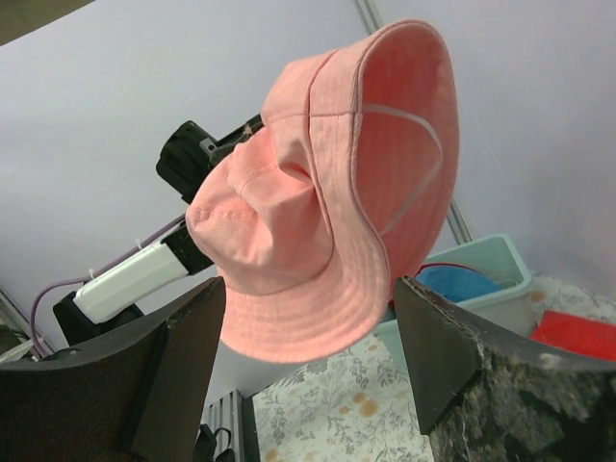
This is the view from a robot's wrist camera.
3D distance between the point at (393, 378) and the point at (163, 51) (inches):
33
depth reading for the point at (280, 58) (inches):
34
the point at (163, 51) camera range (inches):
32
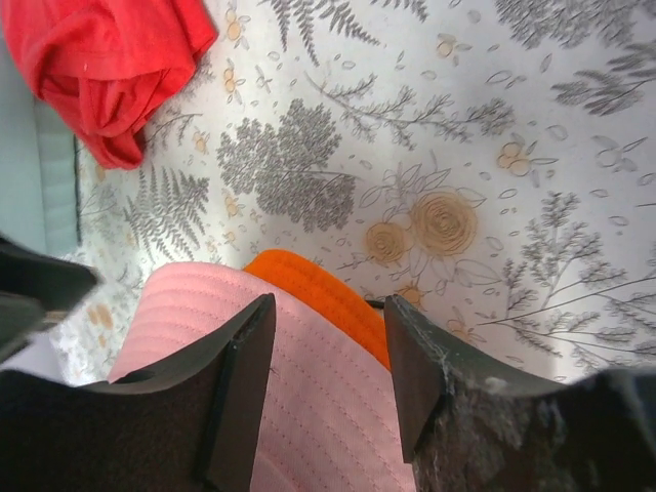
3D distance between the point at (207, 469) and the point at (291, 204) (inches):
9
depth reading for the point at (155, 157) (inches):
15
the point at (263, 117) camera range (inches):
11
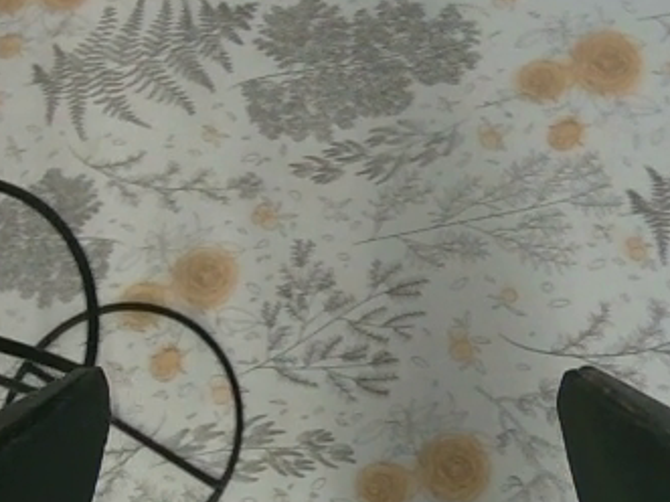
3D distance between the point at (268, 73) and the point at (304, 256) (inches):
5
depth reading for the point at (268, 73) (inches):
20
the point at (158, 35) camera range (inches):
21
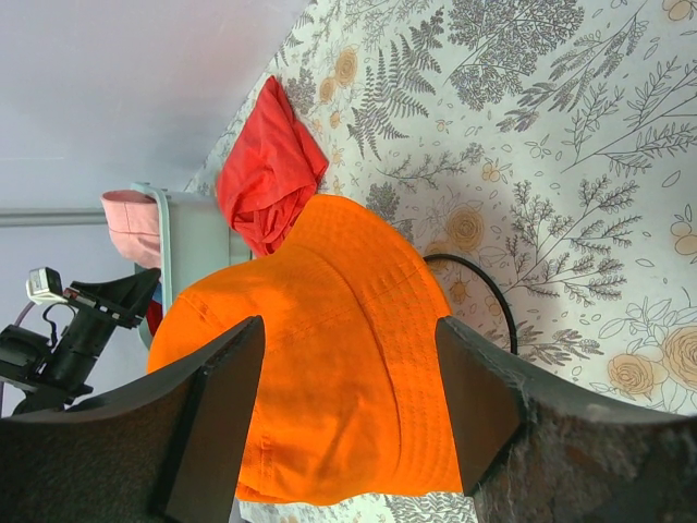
3D distance between the point at (218, 243) and the point at (369, 193) (inches):
12
depth reading for the point at (216, 59) (inches):
22
the point at (327, 349) camera range (inches):
9
